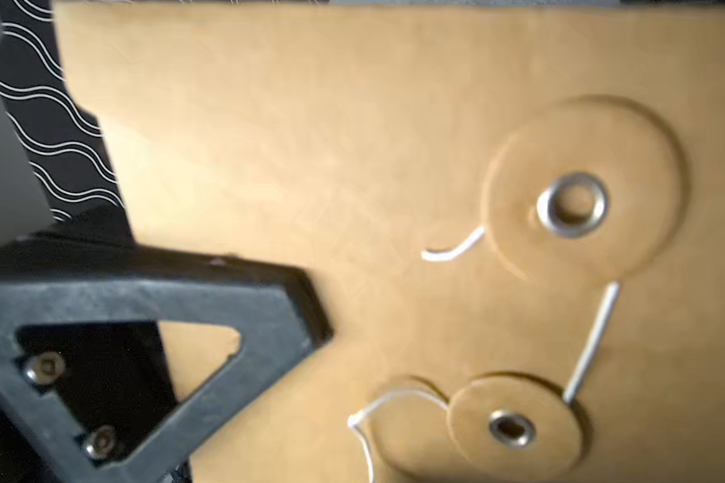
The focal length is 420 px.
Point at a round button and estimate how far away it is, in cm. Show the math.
Position in the image: (582, 197)
Opposite edges: (535, 118), (631, 272)
Size in the image = √((631 − 535)² + (272 − 118)²) = 181 px
Real size ≈ 2.4 cm
Depth = focal length × real size ÷ size in the image = 420 × 2.4 ÷ 181 = 5.6 cm
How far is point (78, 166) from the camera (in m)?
0.509
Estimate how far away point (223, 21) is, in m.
0.063
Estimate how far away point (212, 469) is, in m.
0.113
